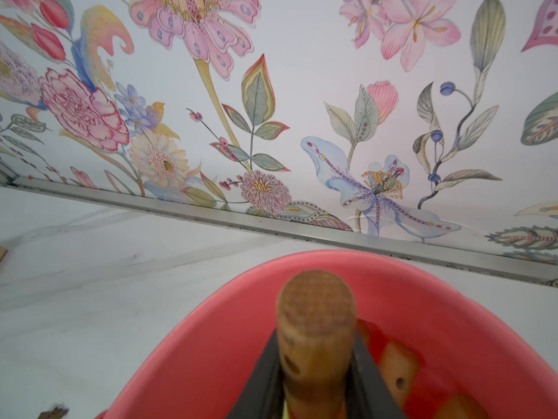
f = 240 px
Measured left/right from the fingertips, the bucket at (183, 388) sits 71 millimetres to the left.
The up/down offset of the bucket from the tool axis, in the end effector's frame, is 54 millimetres down.
